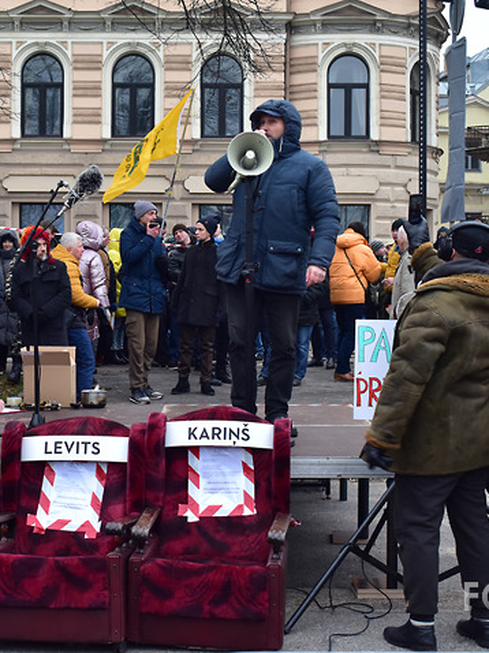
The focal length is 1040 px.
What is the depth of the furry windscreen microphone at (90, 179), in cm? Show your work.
Edge pixels: (100, 170), (77, 194)
True size parallel to the image plane ≈ 24.9 cm
Size in pixels = √((100 − 77)² + (194 − 170)²) = 33 px
Distance = focal length × true size ÷ size in pixels = 1040 × 24.9 ÷ 33 = 784.7 cm
